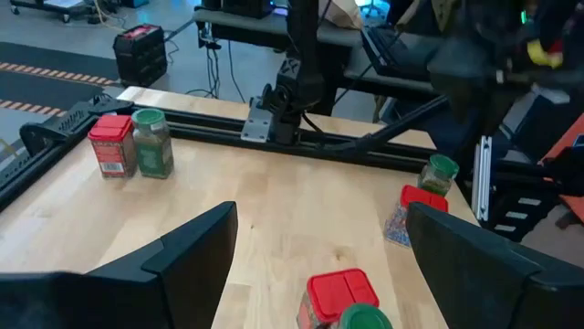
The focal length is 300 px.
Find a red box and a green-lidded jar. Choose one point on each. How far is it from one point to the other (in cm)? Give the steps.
Red box: pixel (110, 132), depth ≈ 42.7 cm
Green-lidded jar: pixel (152, 131), depth ≈ 42.5 cm
Gap in the image plane ≈ 6.3 cm
Depth gap = 42.7 − 42.5 = 0.2 cm
Total distance = √(gap in the image plane² + depth gap²) = √(6.3² + 0.2²) = 6.3 cm
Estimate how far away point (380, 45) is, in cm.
95.5
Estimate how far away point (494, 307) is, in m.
0.07
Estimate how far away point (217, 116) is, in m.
0.63
